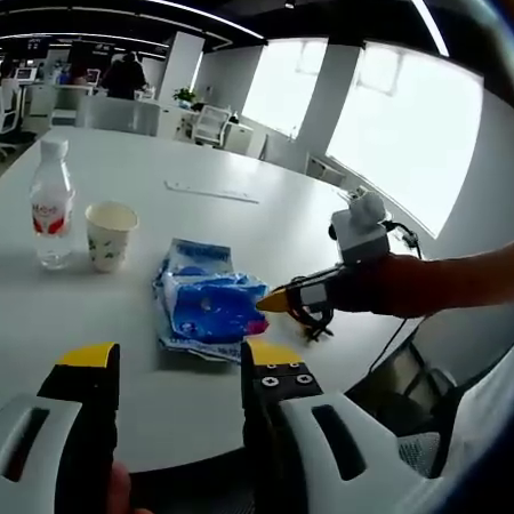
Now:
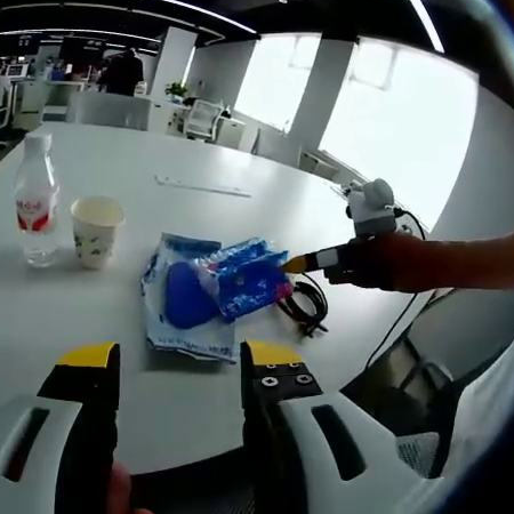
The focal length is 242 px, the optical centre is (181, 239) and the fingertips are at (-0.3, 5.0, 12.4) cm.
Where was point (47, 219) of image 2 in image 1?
[62, 223]
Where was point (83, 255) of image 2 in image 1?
[97, 258]
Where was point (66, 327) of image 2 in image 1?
[79, 328]
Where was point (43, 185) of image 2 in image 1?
[60, 190]
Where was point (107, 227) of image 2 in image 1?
[121, 231]
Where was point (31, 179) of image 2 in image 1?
[47, 184]
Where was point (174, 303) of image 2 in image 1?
[184, 305]
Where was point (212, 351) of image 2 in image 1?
[221, 352]
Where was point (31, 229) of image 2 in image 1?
[46, 231]
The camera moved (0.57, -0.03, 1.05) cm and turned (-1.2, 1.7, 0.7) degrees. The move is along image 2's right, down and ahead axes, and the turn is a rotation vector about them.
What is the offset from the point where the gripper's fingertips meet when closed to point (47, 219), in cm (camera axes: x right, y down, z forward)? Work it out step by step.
Same point in image 1: (62, 223)
Lens distortion: too large to triangulate
Estimated depth ≈ 25.2 cm
Right of the camera ≈ -15.6 cm
Down from the camera ≈ -2.3 cm
Offset = (right, down, depth) − fingertips = (-15.6, -2.3, 25.2) − (-0.3, 5.0, 12.4) = (-15.3, -7.3, 12.8) cm
Is that point where the fingertips would close? no
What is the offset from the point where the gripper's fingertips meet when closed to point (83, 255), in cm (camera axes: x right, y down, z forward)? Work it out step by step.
Same point in image 1: (97, 258)
Lens distortion: small
With the camera's turn undone = (97, 258) rotated by (1.2, -1.7, -0.7) degrees = (89, 254)
Disparity in x = 89 − 83 = 6 px, too small to triangulate
Estimated depth ≈ 30.1 cm
Right of the camera ≈ -12.8 cm
Down from the camera ≈ 2.1 cm
Offset = (right, down, depth) − fingertips = (-12.8, 2.1, 30.1) − (-0.3, 5.0, 12.4) = (-12.5, -2.9, 17.7) cm
Is that point where the fingertips would close? no
